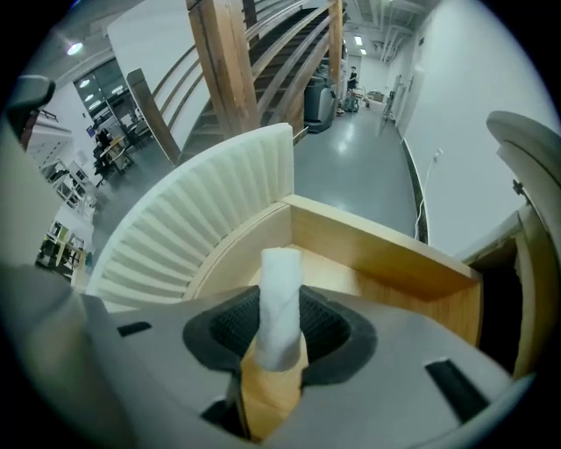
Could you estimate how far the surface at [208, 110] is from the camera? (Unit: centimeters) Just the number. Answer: 129
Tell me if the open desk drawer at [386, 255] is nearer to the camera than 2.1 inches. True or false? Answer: False.
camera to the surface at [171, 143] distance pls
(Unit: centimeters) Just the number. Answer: 122
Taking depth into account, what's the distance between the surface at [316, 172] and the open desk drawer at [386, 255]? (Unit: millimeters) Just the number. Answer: 1117
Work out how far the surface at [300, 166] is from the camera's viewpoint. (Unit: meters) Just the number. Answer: 1.17
